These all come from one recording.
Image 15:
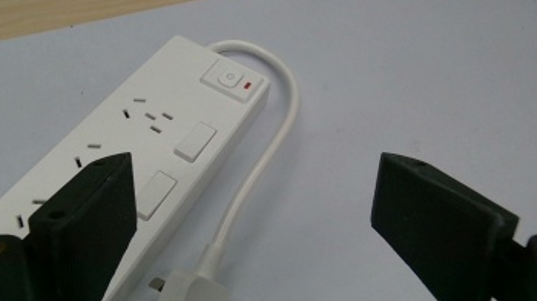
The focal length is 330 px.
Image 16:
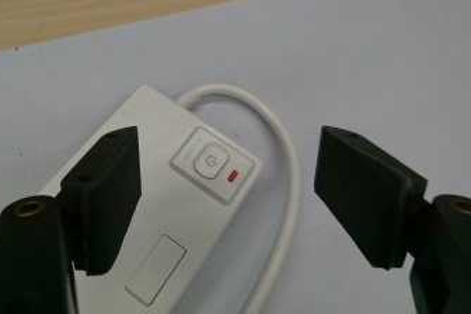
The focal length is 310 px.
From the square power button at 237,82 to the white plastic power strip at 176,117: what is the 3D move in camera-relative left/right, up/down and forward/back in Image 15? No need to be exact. left: 4cm / down: 3cm / back: 2cm
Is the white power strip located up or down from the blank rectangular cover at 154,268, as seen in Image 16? up
